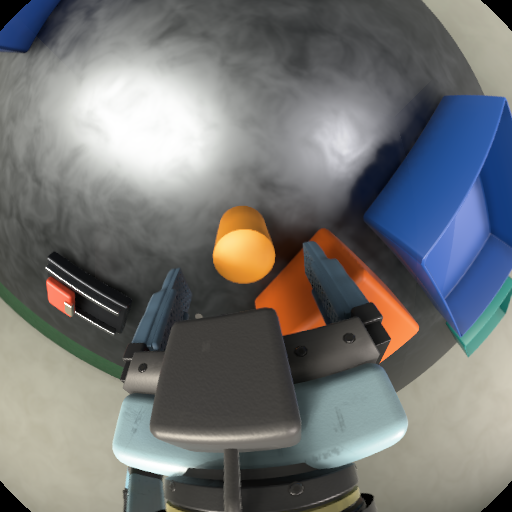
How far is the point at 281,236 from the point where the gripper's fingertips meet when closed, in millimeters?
132

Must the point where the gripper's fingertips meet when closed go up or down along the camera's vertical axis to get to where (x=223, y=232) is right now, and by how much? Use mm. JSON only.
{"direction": "up", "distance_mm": 33}

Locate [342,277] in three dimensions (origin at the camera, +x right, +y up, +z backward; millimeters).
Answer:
(48, -12, -106)

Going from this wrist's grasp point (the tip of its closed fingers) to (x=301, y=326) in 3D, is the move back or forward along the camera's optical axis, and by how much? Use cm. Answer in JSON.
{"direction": "forward", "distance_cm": 4.6}

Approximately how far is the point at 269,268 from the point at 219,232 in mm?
63

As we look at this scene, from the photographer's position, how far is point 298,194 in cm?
24.9

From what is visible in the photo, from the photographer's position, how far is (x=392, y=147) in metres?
0.220

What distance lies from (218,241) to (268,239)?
0.046 meters

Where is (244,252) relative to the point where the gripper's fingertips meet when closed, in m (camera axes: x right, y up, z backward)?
(-0.001, 0.014, -0.029)

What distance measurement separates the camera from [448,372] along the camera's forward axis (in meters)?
1.452

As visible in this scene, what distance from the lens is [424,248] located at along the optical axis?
0.159 meters

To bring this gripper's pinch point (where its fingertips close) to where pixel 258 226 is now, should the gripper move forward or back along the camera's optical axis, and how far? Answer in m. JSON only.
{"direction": "forward", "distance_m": 0.042}

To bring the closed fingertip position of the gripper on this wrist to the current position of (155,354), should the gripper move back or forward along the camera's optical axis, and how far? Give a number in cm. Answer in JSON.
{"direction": "back", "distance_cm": 8.8}

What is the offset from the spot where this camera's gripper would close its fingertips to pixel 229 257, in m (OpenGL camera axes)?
(-0.015, 0.010, -0.030)

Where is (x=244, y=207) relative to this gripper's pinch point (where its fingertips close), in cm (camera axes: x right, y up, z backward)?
(-0.5, 7.0, -8.6)

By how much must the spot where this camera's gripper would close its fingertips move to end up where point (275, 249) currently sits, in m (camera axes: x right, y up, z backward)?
(0.037, 0.020, -0.128)

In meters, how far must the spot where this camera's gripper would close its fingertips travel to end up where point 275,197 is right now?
0.129

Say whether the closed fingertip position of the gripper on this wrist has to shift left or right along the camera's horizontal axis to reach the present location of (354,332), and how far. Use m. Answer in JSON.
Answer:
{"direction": "right", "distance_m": 0.045}

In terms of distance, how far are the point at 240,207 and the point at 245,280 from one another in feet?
0.306

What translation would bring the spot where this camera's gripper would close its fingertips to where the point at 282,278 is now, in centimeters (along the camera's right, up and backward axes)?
(4.6, -2.0, -12.6)
